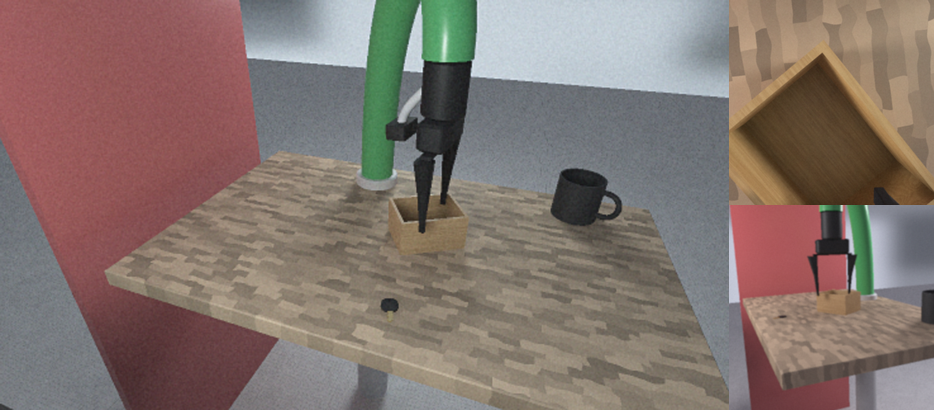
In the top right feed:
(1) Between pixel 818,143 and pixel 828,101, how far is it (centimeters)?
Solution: 3.5 cm.
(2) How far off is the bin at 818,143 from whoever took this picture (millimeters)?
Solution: 178 mm.
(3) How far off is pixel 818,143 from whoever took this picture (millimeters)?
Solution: 178 mm.
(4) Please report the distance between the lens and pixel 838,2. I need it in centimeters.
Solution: 17.3 cm.
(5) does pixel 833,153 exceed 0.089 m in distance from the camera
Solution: Yes.
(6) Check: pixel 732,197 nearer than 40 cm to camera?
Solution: Yes.
